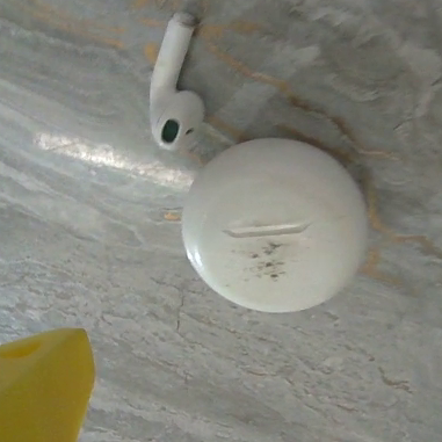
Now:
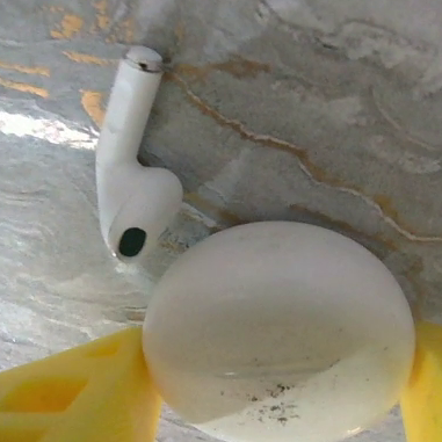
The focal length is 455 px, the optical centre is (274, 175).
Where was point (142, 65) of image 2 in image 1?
[182, 22]
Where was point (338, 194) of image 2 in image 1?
[308, 116]
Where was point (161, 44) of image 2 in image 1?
[194, 11]
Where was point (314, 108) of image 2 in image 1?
[289, 54]
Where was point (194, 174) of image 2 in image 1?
[213, 102]
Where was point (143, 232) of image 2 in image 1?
[177, 124]
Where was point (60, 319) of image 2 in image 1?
[116, 218]
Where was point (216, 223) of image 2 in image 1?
[227, 139]
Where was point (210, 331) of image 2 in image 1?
[217, 196]
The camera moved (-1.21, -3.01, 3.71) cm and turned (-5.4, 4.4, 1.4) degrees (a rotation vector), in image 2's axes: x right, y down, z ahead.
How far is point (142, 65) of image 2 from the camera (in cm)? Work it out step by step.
In image 1: (182, 22)
Lens distortion: small
Without the rotation = (182, 22) rotated by (5.4, -4.4, -1.4) degrees = (136, -28)
Shift in y = -28 − 65 = -93 px
Pixels from centre = -28 − 175 = -203 px
Depth = (focal length × move down − pixels from centre × move ahead) / shift = (455 × (-3.01) − (-203) × 3.71) / (-93) = (-1369.55 − (-753.13)) / (-93) = -616.42 / (-93) = 6.6 cm
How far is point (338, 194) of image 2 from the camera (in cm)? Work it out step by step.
In image 1: (308, 116)
Lens distortion: small
Without the rotation = (308, 116) rotated by (5.4, -4.4, -1.4) degrees = (271, 72)
Shift in y = 72 − 194 = -122 px
Pixels from centre = 72 − 175 = -103 px
Depth = (focal length × move down − pixels from centre × move ahead) / shift = (455 × (-3.01) − (-103) × 3.71) / (-122) = (-1369.55 − (-382.13)) / (-122) = -987.42 / (-122) = 8.1 cm
